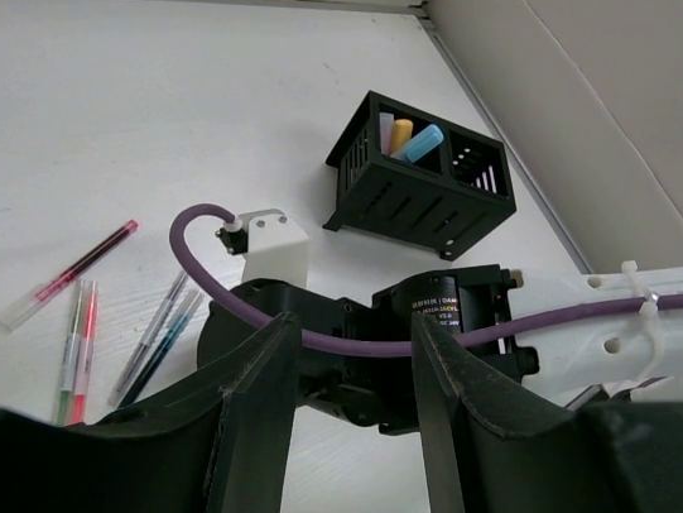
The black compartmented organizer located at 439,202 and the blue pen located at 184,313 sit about 29.0 cm from each other.
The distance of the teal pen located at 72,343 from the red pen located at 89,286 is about 5.5 cm.
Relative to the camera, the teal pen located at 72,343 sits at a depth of 40.7 cm.
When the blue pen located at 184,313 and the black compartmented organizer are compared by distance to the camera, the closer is the blue pen.
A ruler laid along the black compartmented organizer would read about 22.9 cm.
